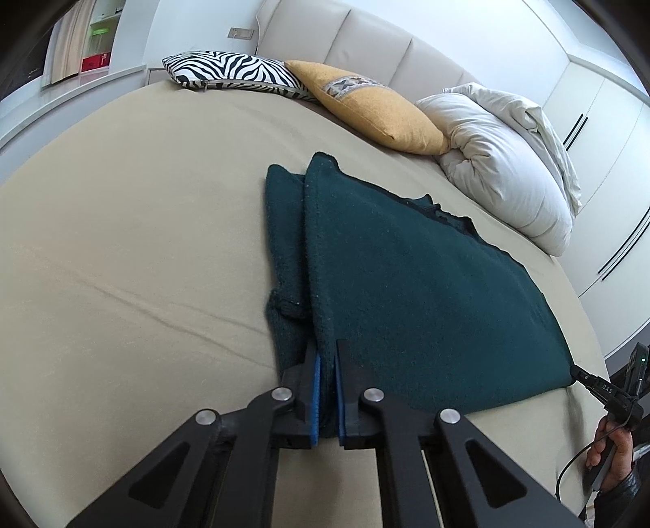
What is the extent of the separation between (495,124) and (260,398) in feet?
2.544

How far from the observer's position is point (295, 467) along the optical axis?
0.289 ft

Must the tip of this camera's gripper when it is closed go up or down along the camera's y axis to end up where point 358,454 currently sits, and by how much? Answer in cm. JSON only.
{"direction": "down", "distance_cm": 5.2}

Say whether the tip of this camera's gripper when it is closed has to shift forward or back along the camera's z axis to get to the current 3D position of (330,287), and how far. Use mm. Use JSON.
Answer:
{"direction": "forward", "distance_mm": 21}

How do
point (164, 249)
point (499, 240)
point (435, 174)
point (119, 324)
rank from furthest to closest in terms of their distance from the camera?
point (435, 174) → point (499, 240) → point (164, 249) → point (119, 324)

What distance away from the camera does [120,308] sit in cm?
9.7

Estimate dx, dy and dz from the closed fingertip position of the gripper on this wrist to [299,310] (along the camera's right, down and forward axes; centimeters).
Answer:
(-1.4, -1.8, 0.4)

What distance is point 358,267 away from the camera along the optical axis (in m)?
0.172

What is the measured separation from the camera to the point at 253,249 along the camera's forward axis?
0.518ft

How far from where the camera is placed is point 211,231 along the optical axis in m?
0.153

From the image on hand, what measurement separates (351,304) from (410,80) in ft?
5.658

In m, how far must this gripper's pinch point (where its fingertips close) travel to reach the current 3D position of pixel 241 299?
0.052

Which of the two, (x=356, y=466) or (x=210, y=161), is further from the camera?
(x=210, y=161)

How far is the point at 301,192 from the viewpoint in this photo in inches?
8.03

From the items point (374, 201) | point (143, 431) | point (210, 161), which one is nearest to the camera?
point (143, 431)

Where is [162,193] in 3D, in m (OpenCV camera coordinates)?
(-0.127, -0.067, 0.154)

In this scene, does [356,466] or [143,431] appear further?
[356,466]

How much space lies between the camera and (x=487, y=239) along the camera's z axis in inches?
15.14

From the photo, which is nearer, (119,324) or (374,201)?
(119,324)

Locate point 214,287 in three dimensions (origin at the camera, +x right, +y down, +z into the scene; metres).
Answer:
(-0.062, 0.004, 0.129)

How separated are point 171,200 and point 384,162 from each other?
360 mm

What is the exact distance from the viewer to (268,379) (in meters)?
0.111

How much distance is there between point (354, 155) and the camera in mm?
353

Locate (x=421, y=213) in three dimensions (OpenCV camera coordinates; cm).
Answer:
(12.1, -8.4, 28.8)

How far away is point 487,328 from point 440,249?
9.5cm

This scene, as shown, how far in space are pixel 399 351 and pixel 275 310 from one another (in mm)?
79

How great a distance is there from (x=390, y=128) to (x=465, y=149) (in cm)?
31.4
